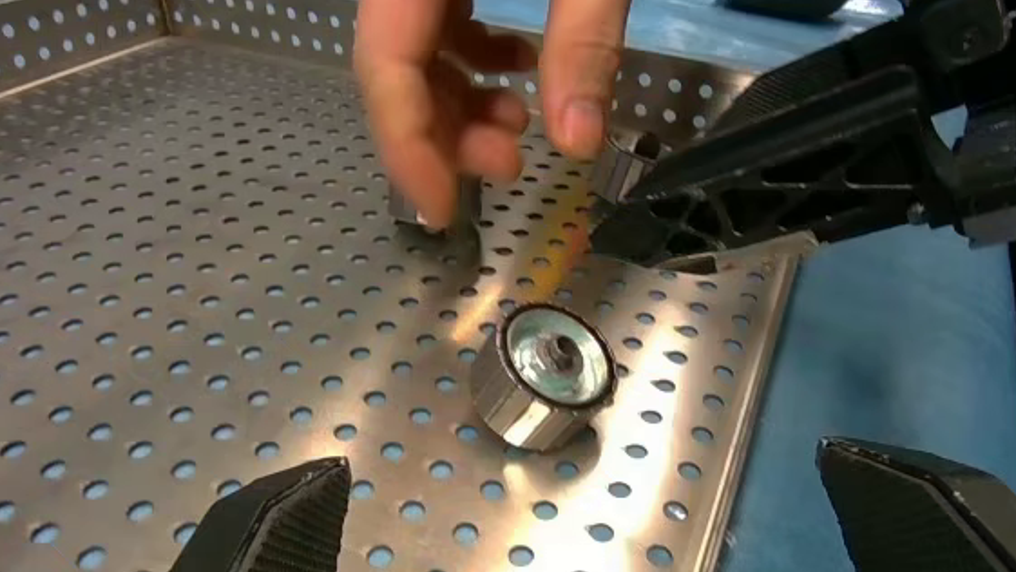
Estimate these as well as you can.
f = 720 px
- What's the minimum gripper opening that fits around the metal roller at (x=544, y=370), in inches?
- about 1.5 inches
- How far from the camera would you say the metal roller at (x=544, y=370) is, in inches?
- about 7.2 inches
